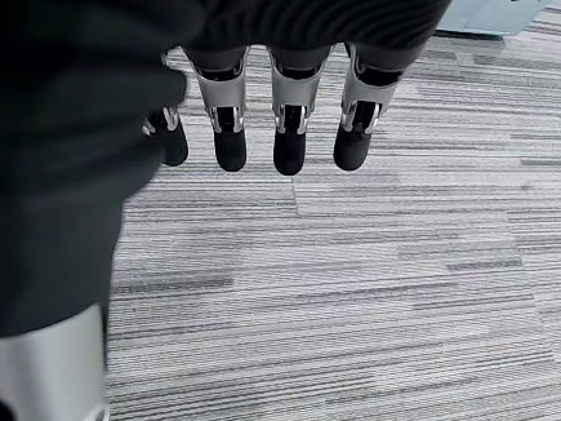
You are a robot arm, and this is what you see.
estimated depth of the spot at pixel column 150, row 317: 572 millimeters.
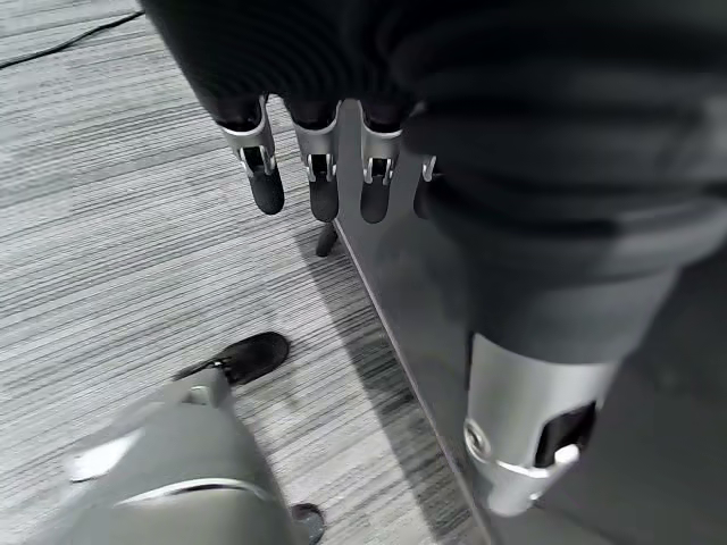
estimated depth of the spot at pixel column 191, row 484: 174 millimeters.
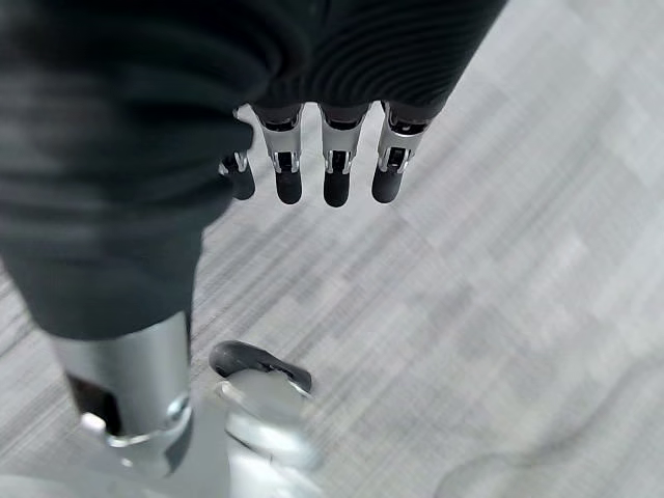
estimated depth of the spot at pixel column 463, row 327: 620 millimeters.
